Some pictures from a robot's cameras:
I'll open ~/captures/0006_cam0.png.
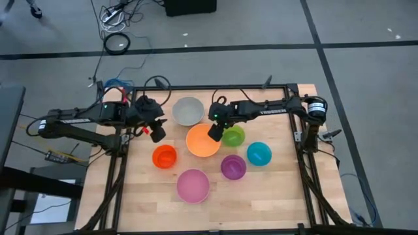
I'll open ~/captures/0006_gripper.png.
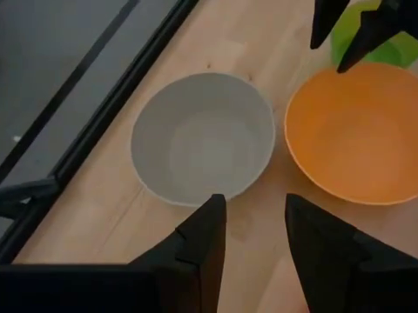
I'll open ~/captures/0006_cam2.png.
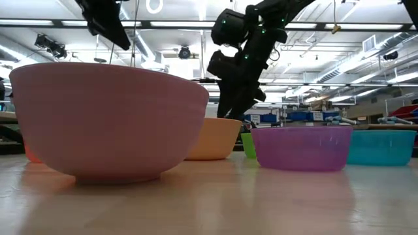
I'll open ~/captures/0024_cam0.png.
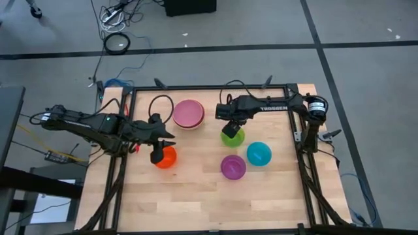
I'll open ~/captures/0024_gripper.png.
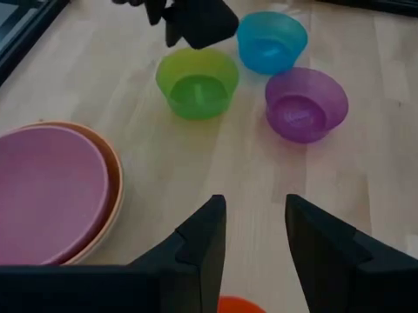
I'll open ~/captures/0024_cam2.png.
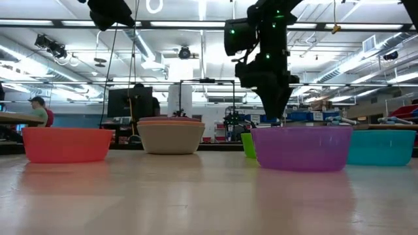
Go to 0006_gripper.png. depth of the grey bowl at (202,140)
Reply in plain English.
That's 383 mm.
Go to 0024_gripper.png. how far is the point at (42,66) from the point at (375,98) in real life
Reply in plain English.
It's about 553 mm.
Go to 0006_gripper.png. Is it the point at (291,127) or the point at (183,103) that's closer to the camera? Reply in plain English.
Pretty sure it's the point at (291,127).
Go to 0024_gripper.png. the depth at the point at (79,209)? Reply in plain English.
Roughly 294 mm.
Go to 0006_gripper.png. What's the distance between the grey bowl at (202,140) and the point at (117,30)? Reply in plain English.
Roughly 1666 mm in a straight line.
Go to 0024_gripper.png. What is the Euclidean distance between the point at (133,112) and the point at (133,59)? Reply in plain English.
I'd say 116 mm.
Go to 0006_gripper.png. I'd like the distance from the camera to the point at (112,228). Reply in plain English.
Roughly 371 mm.
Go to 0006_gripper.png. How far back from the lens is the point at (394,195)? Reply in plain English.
I'd say 293 mm.
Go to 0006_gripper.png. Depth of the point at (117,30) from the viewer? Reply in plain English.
The camera is 1769 mm from the point at (117,30).
